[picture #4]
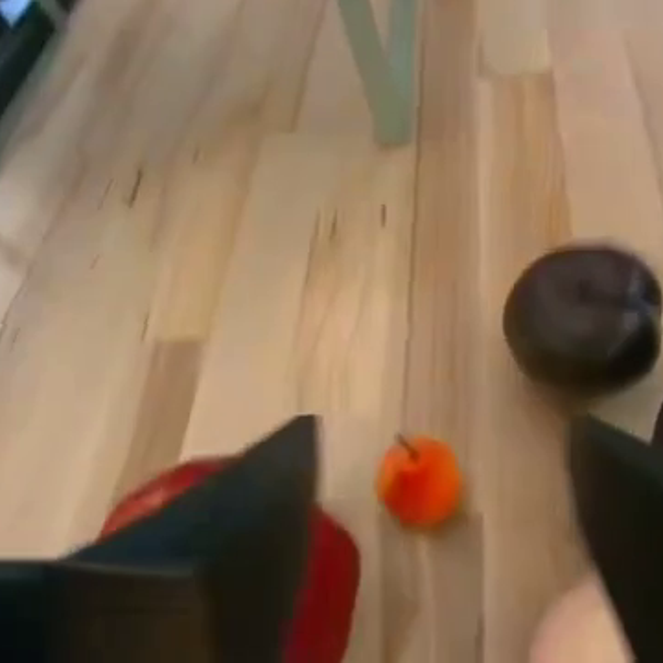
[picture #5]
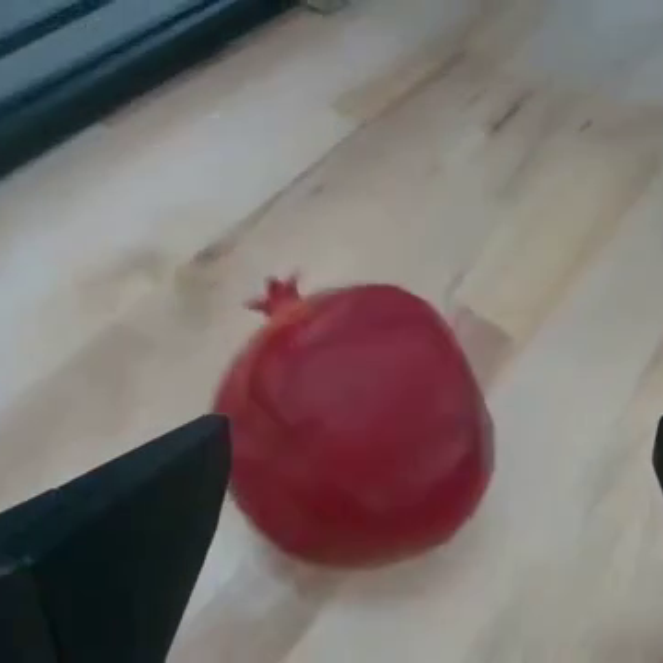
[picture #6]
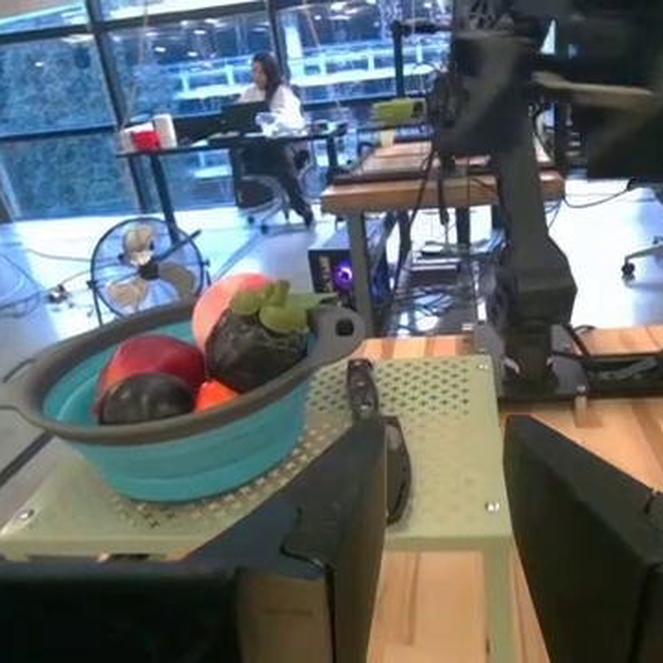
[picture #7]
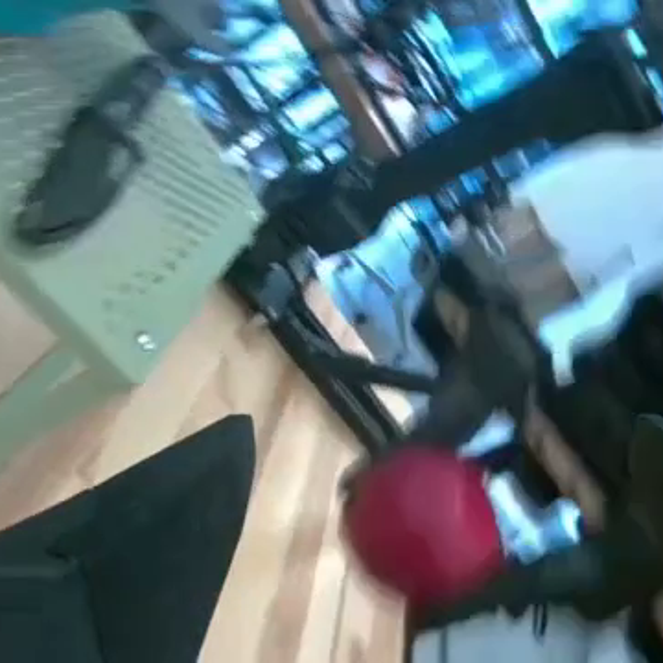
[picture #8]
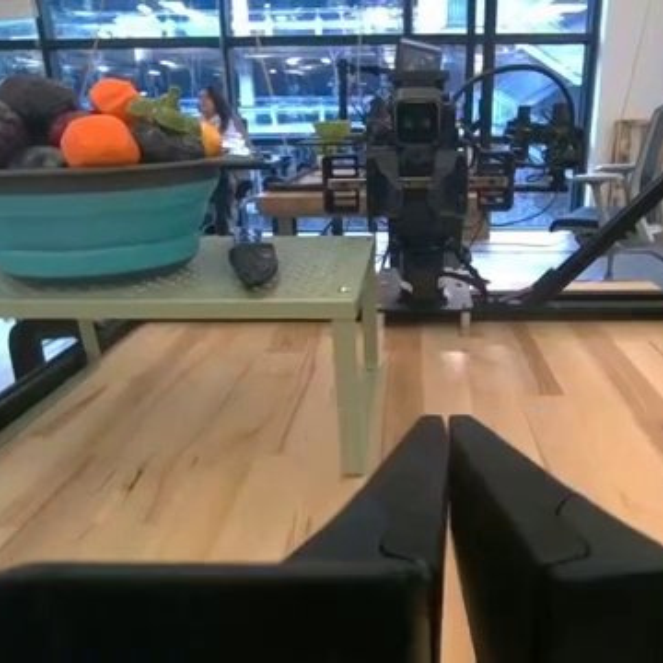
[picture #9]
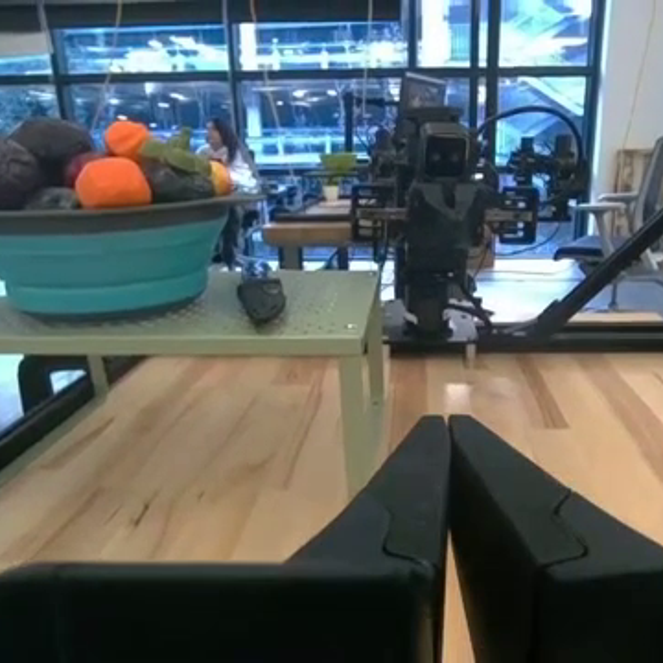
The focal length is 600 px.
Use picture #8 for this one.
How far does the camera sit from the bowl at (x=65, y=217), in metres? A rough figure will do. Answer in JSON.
{"result_m": 0.37}
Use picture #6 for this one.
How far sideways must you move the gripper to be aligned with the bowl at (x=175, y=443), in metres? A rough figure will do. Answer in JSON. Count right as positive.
{"right_m": -0.13}
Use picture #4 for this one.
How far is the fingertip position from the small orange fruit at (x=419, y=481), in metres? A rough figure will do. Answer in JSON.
{"result_m": 0.10}
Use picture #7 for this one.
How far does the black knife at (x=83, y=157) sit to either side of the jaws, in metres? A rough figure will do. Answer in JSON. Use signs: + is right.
{"right_m": -0.15}
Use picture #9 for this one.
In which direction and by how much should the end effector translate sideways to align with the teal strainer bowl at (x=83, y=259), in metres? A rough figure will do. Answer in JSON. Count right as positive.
{"right_m": -0.22}
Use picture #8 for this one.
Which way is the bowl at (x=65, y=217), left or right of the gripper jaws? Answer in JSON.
{"result": "left"}
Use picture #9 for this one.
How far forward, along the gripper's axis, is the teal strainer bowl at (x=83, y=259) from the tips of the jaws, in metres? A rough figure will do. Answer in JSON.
{"result_m": 0.28}
